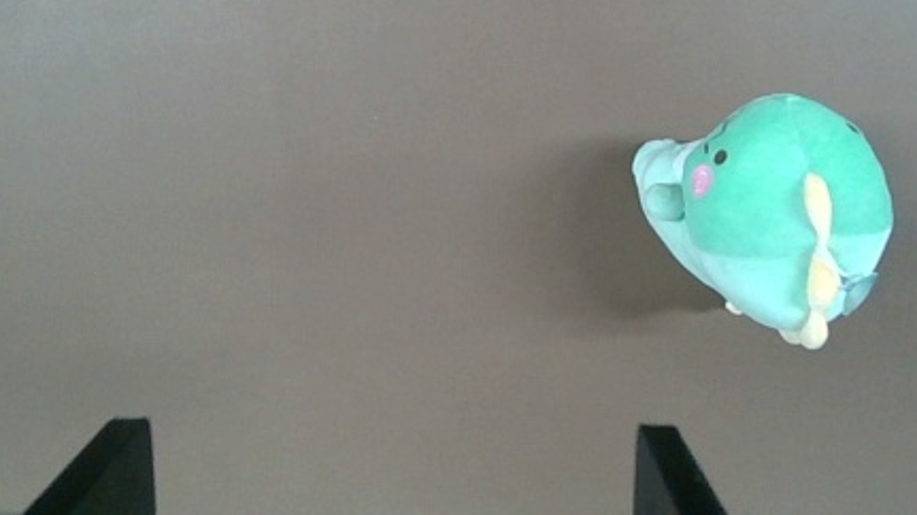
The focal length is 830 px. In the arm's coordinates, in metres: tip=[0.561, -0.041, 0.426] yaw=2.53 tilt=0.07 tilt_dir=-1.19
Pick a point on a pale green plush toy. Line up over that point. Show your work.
Pale green plush toy: pixel (771, 205)
Where the gripper would land: (470, 179)
Error right in the picture: about 0.154 m
Error up in the picture: about 0.008 m (as if seen from straight overhead; perspective puts the point's pixel below the landing spot)
Picture right, in the arm's axes = (cos(yaw), sin(yaw)) = (cos(2.53), sin(2.53)) = (-0.819, 0.574)
Picture up, in the arm's axes = (-sin(yaw), cos(yaw)) = (-0.574, -0.819)
Move = error right * picture right + error up * picture up = 0.154 * (-0.819, 0.574) + 0.008 * (-0.574, -0.819) = (-0.131, 0.082) m
Goal = tip + move = (0.561, -0.041) + (-0.131, 0.082) = (0.430, 0.041) m
Distance to move = sqrt((-0.131)^2 + 0.082^2) = 0.155 m
Lined up to begin with (within 0.02 m)? 0.155 >= 0.02, so no
